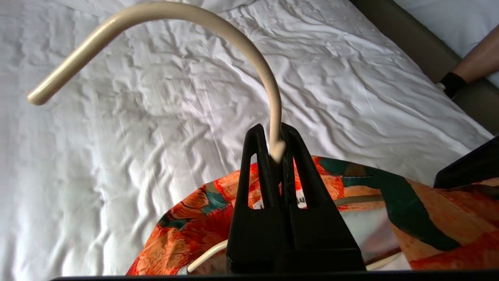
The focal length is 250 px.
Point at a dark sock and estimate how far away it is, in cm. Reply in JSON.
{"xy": [452, 84], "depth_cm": 98.1}
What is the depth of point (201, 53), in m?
0.677
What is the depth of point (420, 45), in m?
1.267
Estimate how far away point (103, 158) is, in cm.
50.7
